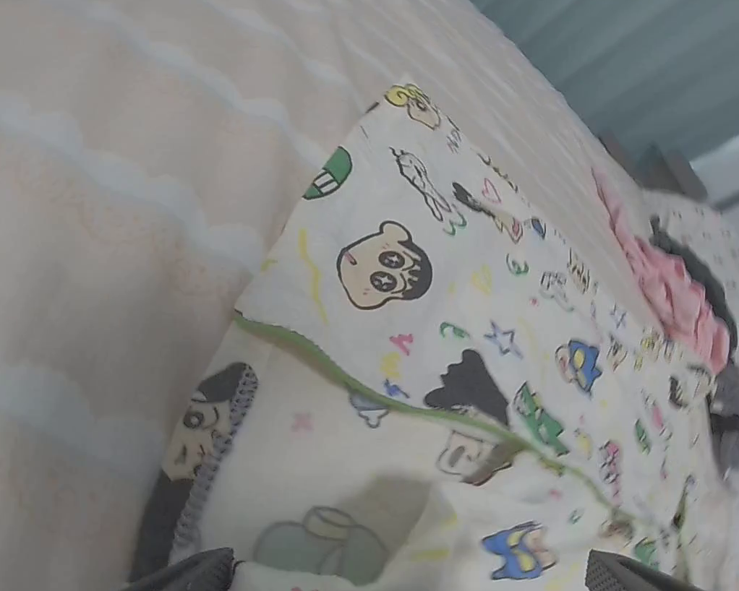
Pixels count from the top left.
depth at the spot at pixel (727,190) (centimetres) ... 115
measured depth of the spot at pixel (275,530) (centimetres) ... 9
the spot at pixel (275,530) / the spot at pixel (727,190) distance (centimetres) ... 190
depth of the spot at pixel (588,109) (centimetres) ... 131
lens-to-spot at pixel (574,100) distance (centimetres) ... 129
